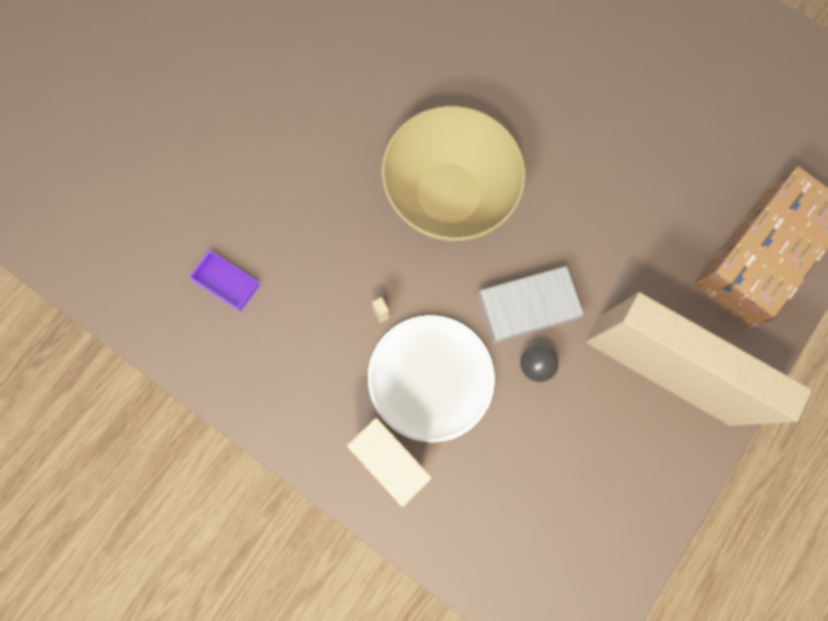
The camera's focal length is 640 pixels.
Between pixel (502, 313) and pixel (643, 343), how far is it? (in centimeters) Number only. 15
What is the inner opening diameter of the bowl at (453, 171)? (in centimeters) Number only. 15
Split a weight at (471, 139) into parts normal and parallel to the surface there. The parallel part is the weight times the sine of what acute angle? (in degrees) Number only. 54
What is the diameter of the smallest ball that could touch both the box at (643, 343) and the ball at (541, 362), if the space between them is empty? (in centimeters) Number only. 4
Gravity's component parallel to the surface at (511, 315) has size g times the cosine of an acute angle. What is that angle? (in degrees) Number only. 90
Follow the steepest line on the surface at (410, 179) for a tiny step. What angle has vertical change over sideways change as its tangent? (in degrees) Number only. 47
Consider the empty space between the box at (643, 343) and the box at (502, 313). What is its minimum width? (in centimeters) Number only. 2
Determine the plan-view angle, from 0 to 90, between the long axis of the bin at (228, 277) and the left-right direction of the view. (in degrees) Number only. 33
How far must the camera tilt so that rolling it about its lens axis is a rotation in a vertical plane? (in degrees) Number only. 78
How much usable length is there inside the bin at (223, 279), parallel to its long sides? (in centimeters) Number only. 6
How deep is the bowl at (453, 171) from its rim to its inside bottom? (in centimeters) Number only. 6
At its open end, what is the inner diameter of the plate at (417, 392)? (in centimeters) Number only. 13
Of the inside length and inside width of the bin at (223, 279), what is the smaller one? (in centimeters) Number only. 3
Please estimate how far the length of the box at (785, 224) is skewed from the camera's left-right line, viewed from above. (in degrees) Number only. 50
